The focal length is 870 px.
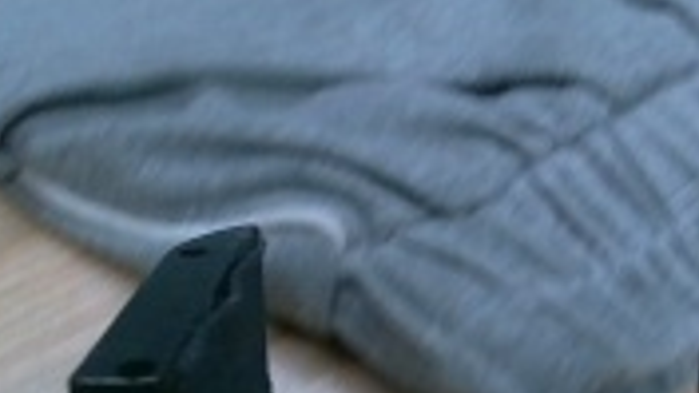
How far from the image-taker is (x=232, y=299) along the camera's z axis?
3.38 inches

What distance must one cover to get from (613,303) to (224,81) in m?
0.077

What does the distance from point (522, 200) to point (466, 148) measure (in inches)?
0.51

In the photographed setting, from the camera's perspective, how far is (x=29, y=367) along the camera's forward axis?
132mm

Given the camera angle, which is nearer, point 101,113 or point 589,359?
point 589,359

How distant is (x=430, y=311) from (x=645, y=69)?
0.068 meters

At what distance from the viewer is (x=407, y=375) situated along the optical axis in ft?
0.421

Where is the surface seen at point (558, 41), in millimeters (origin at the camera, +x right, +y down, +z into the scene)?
(40, -29, 165)

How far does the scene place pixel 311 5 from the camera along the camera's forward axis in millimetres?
176

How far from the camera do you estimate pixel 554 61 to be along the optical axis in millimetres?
161

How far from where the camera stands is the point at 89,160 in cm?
13.9

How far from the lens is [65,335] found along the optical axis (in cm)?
13.6

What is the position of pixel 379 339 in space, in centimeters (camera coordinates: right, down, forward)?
(0.5, 2.2, 13.0)

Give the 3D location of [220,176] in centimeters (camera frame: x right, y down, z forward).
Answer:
(-2.0, -0.3, 13.7)

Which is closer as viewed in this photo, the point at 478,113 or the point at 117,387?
the point at 117,387

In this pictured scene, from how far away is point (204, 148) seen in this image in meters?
0.138

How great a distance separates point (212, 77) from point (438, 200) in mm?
47

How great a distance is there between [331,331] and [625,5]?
0.300 feet

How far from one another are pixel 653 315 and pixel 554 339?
0.020 meters

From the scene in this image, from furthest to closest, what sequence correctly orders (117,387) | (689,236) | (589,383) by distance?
1. (689,236)
2. (589,383)
3. (117,387)

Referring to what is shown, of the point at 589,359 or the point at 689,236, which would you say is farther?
the point at 689,236

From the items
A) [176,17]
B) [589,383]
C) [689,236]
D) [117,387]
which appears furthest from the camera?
[176,17]

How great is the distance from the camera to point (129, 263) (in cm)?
14.2
